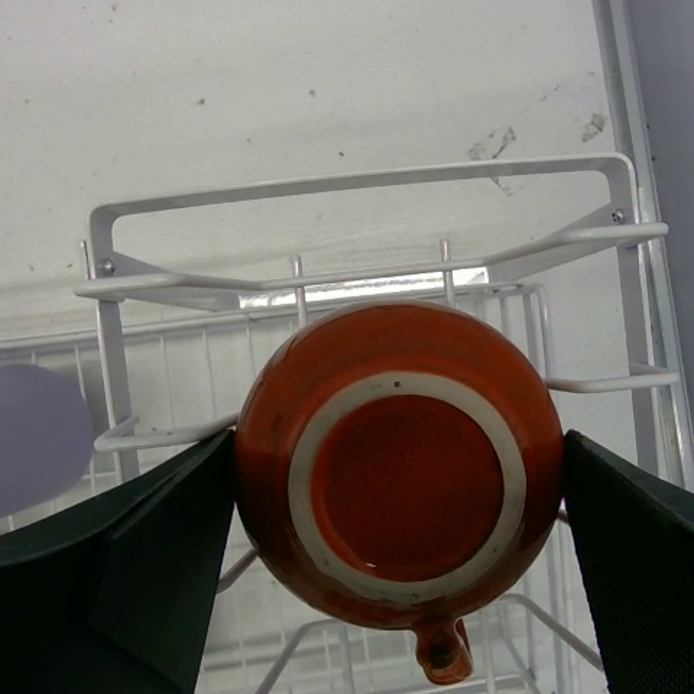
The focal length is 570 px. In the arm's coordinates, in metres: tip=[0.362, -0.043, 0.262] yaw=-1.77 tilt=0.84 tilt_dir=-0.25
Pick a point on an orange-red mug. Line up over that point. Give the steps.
Orange-red mug: at (399, 477)
Spot straight below the gripper: (395, 424)
Gap right in the image: about -0.001 m
Gap up in the image: about -0.007 m
Image right, in the arm's axes = (cos(yaw), sin(yaw)) = (cos(-1.77), sin(-1.77)) = (-0.198, -0.980)
Image up, in the arm's axes = (-sin(yaw), cos(yaw)) = (0.980, -0.198)
Move = gap right * image right + gap up * image up = -0.001 * (-0.198, -0.980) + (-0.007) * (0.980, -0.198) = (-0.007, 0.002) m
Goal = tip + move = (0.362, -0.043) + (-0.007, 0.002) = (0.355, -0.041) m
Length of the move = sqrt((-0.007)^2 + 0.002^2) = 0.007 m
Lined up before moving (within 0.02 m)? 0.007 < 0.02, so yes
